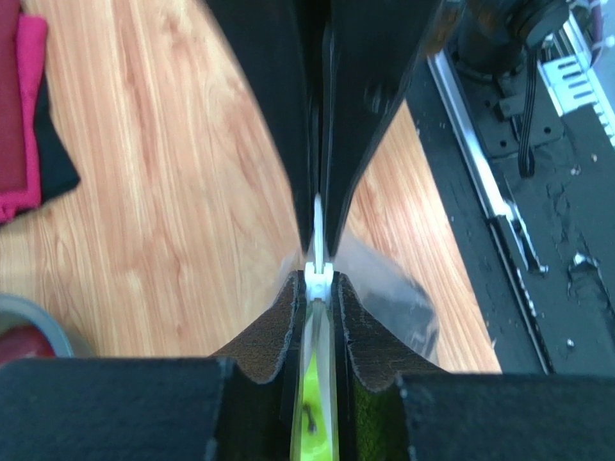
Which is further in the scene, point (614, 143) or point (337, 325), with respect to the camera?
point (614, 143)

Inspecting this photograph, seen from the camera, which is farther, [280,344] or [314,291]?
[314,291]

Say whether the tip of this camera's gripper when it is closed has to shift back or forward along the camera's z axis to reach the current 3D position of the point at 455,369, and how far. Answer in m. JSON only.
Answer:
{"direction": "forward", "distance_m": 0.193}

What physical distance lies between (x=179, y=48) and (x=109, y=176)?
0.151 m

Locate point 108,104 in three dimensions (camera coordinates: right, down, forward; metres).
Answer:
(-0.206, -0.131, 0.437)

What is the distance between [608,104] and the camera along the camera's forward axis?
360 mm

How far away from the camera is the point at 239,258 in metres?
0.386

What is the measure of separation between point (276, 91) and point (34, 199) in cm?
38.2

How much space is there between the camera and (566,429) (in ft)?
0.096

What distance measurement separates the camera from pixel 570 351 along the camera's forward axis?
33.0 cm

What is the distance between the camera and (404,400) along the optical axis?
0.102ft

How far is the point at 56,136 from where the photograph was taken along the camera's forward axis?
16.95 inches

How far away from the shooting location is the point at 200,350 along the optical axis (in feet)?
1.231

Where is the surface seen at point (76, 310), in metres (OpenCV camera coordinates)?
(-0.219, 0.076, 0.399)

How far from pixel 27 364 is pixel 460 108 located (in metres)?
0.405

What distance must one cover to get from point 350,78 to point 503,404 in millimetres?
87

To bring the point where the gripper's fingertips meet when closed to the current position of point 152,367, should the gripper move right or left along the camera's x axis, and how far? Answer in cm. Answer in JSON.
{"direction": "left", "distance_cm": 1.7}

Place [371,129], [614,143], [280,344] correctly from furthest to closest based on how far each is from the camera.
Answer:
1. [614,143]
2. [371,129]
3. [280,344]

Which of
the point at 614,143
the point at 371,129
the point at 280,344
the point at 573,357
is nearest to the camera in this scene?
the point at 280,344

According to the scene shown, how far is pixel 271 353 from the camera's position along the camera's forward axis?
80 millimetres

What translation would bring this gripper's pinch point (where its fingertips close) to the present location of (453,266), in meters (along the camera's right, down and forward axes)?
(0.122, 0.011, 0.208)

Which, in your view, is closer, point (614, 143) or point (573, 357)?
point (573, 357)

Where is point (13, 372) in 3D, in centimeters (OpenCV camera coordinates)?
(-2.4, 1.2, 3.4)

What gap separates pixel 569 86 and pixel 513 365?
25.4cm

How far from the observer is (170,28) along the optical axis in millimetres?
444

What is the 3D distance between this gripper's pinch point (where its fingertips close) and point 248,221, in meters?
0.251

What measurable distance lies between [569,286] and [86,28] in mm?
546
